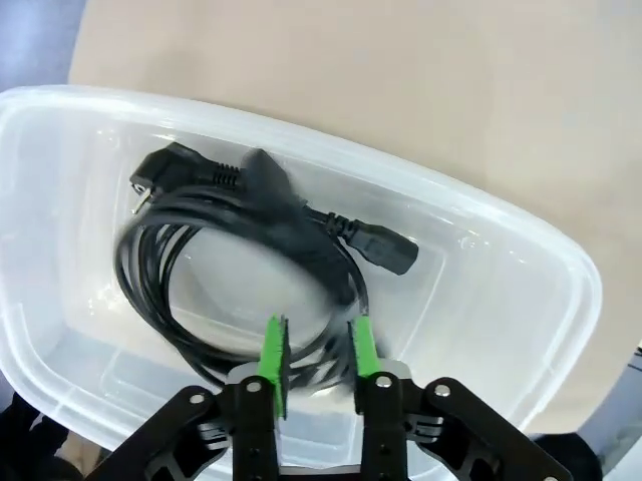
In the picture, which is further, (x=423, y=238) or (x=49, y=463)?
(x=49, y=463)

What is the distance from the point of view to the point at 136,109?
124 mm

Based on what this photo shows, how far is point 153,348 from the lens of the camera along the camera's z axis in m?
0.271

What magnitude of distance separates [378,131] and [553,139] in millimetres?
132

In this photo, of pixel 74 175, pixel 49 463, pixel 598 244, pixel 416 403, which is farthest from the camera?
pixel 49 463

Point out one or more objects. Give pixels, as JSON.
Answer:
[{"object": "stored cable", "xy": [251, 200]}]

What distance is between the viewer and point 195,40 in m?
0.209

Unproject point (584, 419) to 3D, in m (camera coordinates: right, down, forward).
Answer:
(0.320, 0.210, 0.320)

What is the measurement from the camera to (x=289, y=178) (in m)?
0.230

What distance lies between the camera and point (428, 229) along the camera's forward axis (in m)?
0.240

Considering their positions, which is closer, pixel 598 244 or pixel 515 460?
pixel 515 460

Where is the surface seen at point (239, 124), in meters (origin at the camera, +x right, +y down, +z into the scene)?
(-0.030, -0.045, 0.128)

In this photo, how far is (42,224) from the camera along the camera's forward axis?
0.641 ft

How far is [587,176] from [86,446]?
171.1cm

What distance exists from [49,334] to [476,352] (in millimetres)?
343

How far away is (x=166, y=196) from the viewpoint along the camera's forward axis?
0.189 m

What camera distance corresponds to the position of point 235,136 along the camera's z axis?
12.9 centimetres
